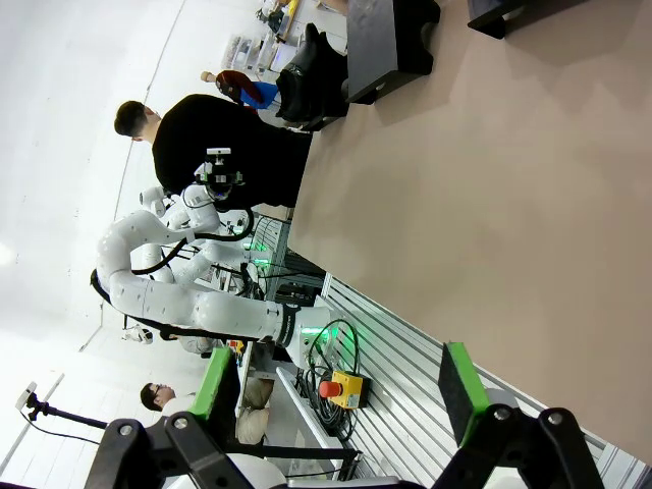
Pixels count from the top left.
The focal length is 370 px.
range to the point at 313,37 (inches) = 34.0
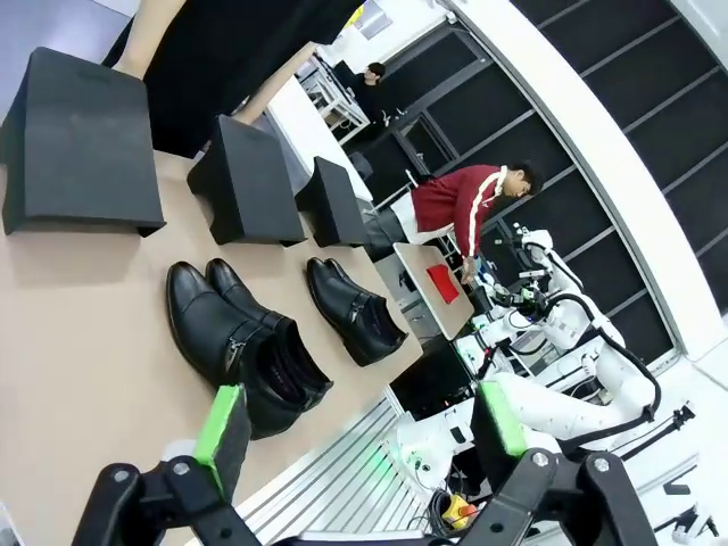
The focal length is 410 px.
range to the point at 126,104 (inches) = 19.1
